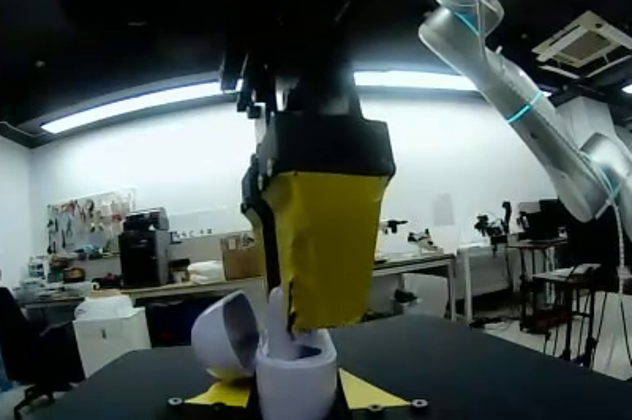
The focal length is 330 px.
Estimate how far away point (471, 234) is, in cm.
315.1
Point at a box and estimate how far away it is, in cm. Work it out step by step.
Location: (239, 251)
Edges: (237, 236), (243, 276)
Apparent span = sqrt((243 - 237)**2 + (276 - 236)**2) = 40 px
Real span ~ 30.6 cm
Depth = focal length * real span / apparent span = 330 * 30.6 / 40 = 252.4 cm
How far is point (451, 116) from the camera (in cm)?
323.7
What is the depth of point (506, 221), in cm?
270.1
